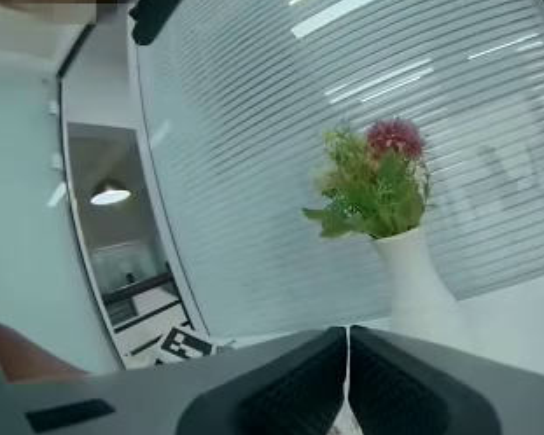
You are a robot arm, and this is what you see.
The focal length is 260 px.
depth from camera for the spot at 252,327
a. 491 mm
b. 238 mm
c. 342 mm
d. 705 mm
d. 705 mm
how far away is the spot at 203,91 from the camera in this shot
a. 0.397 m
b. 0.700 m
b. 0.700 m
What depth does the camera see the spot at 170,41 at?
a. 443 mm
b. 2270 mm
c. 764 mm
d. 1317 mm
c. 764 mm
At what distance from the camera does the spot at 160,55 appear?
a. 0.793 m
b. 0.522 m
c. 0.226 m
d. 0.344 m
a. 0.793 m
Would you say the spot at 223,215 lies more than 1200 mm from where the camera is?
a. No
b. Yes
a. No
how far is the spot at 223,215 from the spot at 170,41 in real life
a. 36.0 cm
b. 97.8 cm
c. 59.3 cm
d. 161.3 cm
c. 59.3 cm
